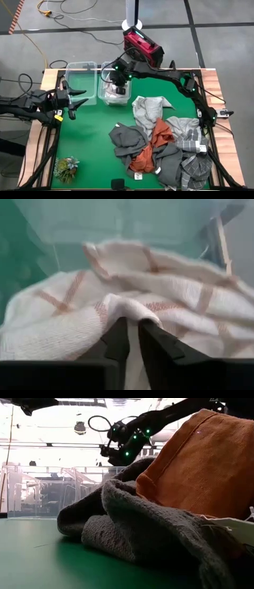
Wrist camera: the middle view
Query: How far apart are the jaw tips and the white towel seen at (105, 305)? Answer in a sentence.
Result: That's about 22 millimetres.
